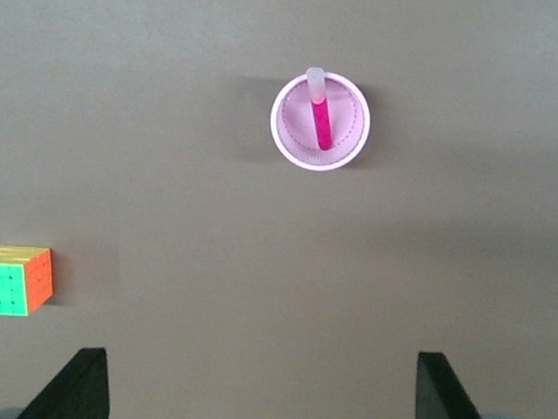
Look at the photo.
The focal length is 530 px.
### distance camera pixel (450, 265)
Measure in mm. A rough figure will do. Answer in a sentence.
Seen from the camera, pixel (450, 265) lies at a depth of 595 mm.

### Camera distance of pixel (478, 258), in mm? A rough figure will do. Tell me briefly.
The depth at pixel (478, 258) is 590 mm.

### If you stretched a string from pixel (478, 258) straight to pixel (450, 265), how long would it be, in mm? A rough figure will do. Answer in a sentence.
Measured in 3D, the distance from pixel (478, 258) to pixel (450, 265) is 33 mm.

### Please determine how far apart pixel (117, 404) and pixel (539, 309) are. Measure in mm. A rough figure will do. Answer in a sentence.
The real-world distance between pixel (117, 404) and pixel (539, 309) is approximately 523 mm.

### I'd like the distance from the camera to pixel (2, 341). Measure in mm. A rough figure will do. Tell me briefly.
Pixel (2, 341) has a depth from the camera of 657 mm.

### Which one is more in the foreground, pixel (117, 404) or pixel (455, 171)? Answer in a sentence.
Of the two, pixel (117, 404) and pixel (455, 171), the one nearest the camera is pixel (455, 171).

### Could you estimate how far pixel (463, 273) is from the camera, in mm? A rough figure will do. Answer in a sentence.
Relative to the camera, pixel (463, 273) sits at a depth of 596 mm.

